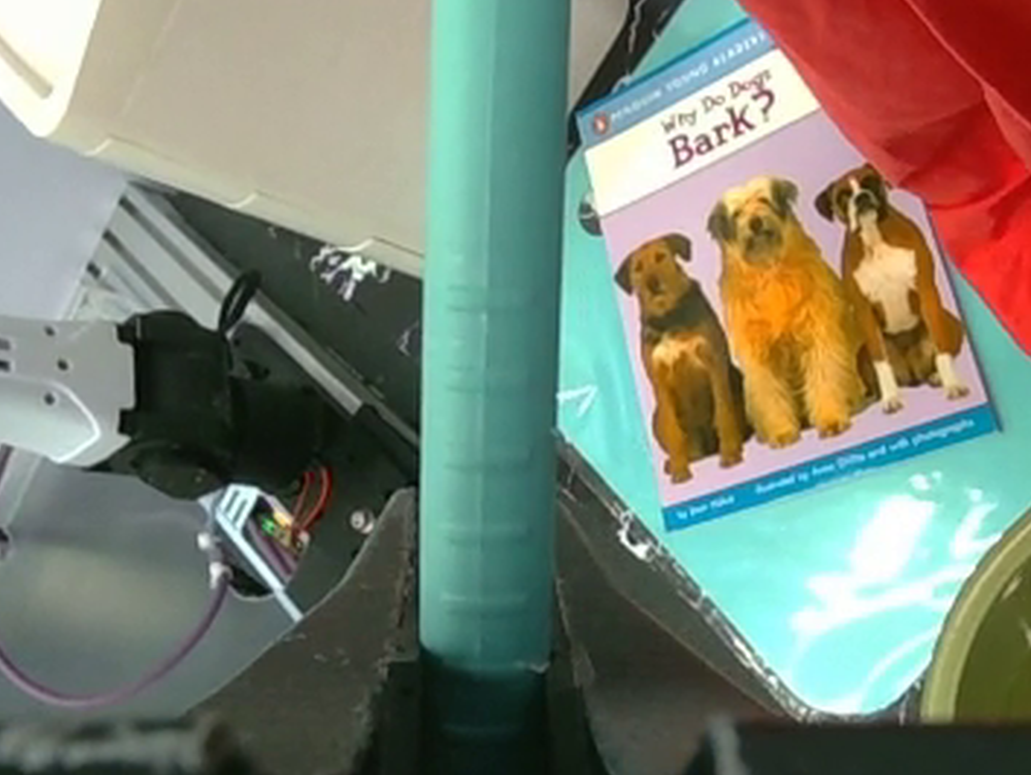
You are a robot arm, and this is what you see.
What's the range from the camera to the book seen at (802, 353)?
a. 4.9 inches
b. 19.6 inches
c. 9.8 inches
b
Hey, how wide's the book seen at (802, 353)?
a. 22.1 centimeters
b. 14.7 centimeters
b
